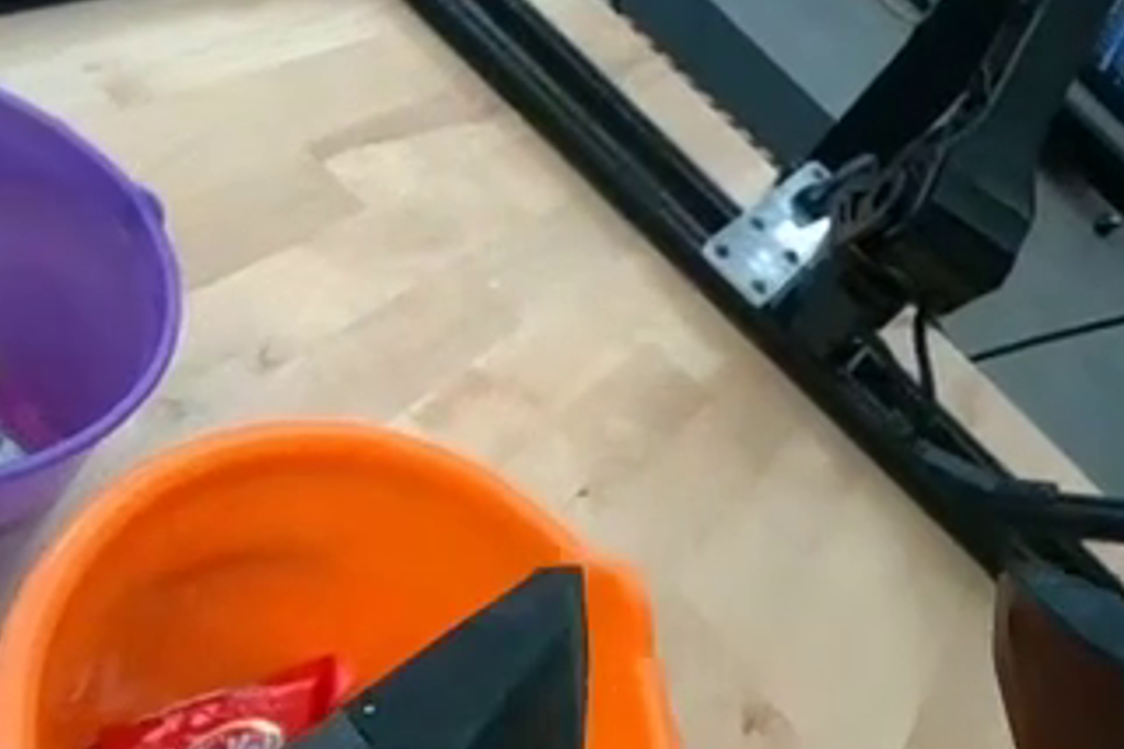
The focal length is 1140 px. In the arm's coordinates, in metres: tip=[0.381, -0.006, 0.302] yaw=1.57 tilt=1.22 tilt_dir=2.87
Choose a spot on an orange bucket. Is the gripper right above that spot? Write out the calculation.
Orange bucket: at (292, 670)
Spot straight below the gripper: below the image
Error right in the image: about 0.018 m
Error up in the image: about 0.141 m
Image right, in the arm's axes = (cos(yaw), sin(yaw)) = (cos(1.57), sin(1.57)) = (0.001, 1.000)
Image up, in the arm's axes = (-sin(yaw), cos(yaw)) = (-1.000, 0.001)
Move = error right * image right + error up * image up = 0.018 * (0.001, 1.000) + 0.141 * (-1.000, 0.001) = (-0.141, 0.018) m
New position = tip + move = (0.381, -0.006) + (-0.141, 0.018) = (0.240, 0.012) m
Distance to move = sqrt((-0.141)^2 + 0.018^2) = 0.142 m
Lined up (within 0.02 m)? 0.142 >= 0.02, so no
